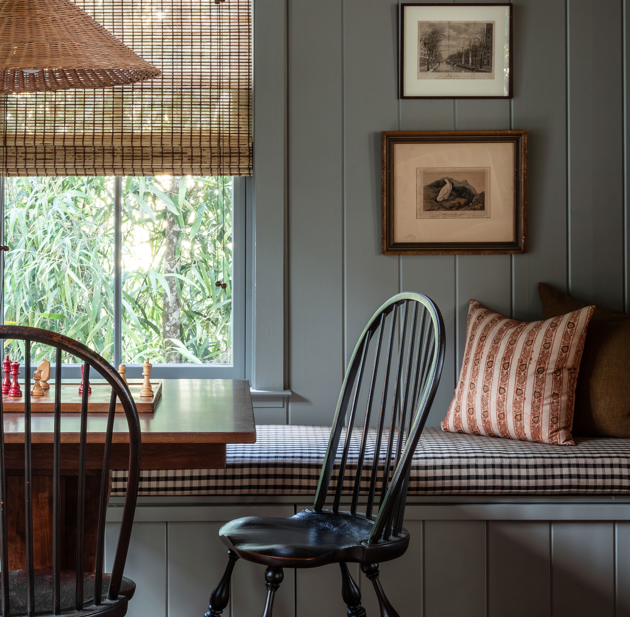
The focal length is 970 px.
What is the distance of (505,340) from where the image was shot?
3.00 meters

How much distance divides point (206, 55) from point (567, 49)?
3.91 ft

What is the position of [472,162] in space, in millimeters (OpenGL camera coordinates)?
(516, 481, -3196)

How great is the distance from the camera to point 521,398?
115 inches

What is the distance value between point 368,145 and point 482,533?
1.28 meters

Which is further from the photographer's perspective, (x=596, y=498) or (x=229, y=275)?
(x=229, y=275)

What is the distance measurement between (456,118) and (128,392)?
6.20 feet

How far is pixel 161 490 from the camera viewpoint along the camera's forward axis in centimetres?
267

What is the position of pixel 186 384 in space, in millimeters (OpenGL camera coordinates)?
(-363, -214, -2739)

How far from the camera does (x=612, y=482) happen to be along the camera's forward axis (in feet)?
8.90

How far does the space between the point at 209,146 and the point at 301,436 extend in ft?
3.29

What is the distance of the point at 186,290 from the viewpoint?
10.8ft

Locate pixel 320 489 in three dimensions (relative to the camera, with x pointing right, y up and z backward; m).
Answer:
(0.01, -0.46, -2.45)

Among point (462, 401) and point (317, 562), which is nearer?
point (317, 562)

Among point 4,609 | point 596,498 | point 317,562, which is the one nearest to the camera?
point 4,609

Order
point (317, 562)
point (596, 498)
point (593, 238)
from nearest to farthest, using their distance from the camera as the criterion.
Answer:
point (317, 562), point (596, 498), point (593, 238)

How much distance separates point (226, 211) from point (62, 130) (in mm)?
608

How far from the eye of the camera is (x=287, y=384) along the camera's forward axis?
10.5 ft

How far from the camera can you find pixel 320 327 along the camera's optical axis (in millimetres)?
3201

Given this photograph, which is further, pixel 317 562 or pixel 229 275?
pixel 229 275

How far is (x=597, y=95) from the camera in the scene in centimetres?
321

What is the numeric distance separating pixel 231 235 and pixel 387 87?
72 cm

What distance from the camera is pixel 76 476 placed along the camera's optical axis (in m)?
2.09
